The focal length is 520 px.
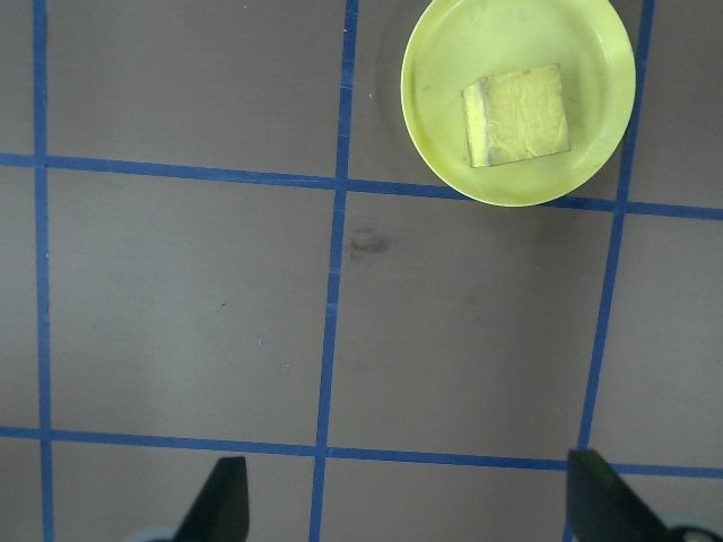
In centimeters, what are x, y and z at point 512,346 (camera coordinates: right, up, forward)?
(12.8, -6.6, 45.8)

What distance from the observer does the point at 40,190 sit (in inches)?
16.60

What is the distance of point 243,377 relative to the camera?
0.454m

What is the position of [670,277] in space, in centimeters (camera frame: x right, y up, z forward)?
(26.4, -0.6, 45.2)

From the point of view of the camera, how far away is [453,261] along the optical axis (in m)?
0.443

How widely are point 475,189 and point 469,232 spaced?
3.9cm

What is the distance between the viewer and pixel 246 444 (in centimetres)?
46.5

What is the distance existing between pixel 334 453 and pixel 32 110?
0.380 metres

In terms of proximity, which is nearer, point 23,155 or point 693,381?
point 23,155

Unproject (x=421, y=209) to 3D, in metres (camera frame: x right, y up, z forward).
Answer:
(0.047, 0.051, 0.435)

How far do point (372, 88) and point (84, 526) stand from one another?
0.465m

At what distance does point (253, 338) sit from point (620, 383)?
32.8cm

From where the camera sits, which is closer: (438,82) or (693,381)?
(438,82)

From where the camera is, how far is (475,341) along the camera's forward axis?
45.6 cm

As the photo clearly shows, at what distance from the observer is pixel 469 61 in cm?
41.4

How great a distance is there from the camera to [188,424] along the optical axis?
0.460m

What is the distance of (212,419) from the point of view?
1.510 ft

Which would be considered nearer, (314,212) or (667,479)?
(314,212)

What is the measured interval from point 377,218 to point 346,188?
1.43 inches

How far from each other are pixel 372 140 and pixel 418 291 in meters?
0.132

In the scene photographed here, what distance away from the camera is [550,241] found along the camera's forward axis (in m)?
0.443
